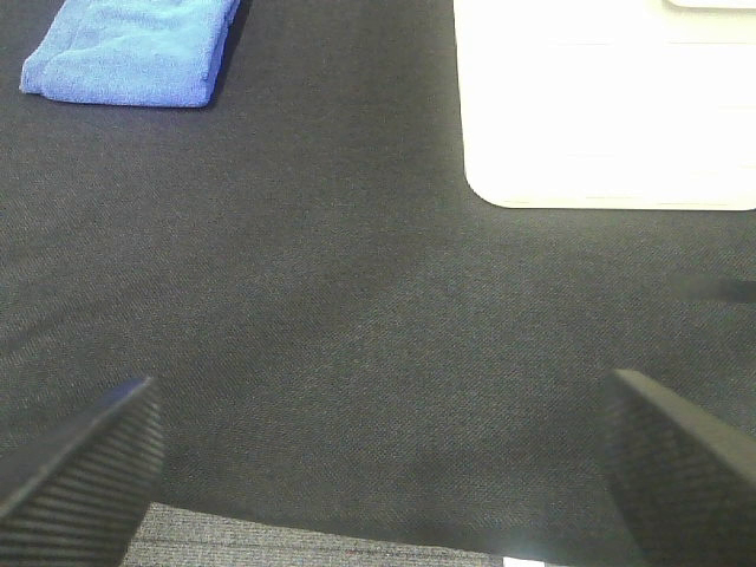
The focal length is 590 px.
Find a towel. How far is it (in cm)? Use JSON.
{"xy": [131, 53], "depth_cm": 50.4}
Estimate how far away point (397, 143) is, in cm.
46.0
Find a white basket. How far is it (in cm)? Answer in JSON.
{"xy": [591, 118], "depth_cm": 43.9}
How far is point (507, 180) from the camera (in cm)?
42.5
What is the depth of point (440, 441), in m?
0.331
